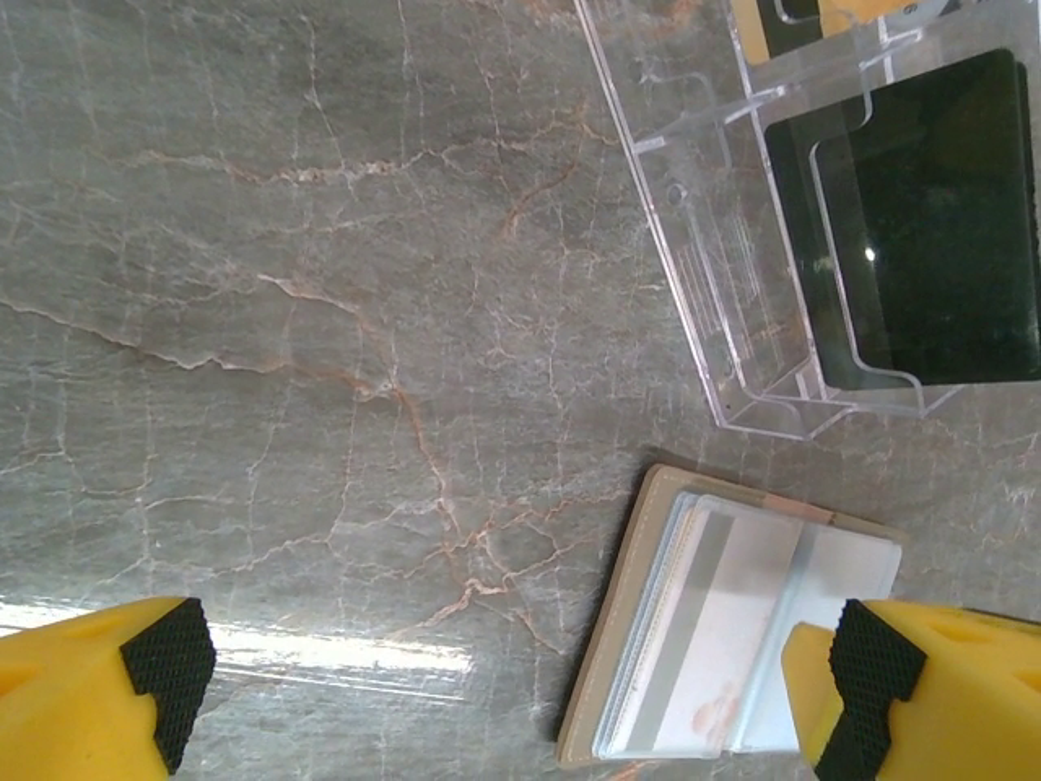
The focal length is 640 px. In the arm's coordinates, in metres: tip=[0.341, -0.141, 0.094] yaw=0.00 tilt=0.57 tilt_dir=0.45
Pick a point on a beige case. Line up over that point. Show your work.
Beige case: pixel (667, 480)
Where the gripper would land: (360, 470)
Gap right in the picture ≈ 0.100 m
Gap up in the picture ≈ -0.021 m
Picture right, in the arm's axes = (cos(yaw), sin(yaw)) = (cos(0.00), sin(0.00)) = (1.000, 0.000)
Picture up, in the arm's axes = (-sin(yaw), cos(yaw)) = (0.000, 1.000)
Move = gap right × picture right + gap up × picture up = 0.100 × (1.000, 0.000) + (-0.021) × (0.000, 1.000) = (0.100, -0.021) m
Target = tip + move = (0.341, -0.141) + (0.100, -0.021) = (0.441, -0.162) m
Distance to move = √(0.100² + (-0.021)²) = 0.102 m
Lined up before the move (within 0.02 m)? 0.102 ≥ 0.02, so no
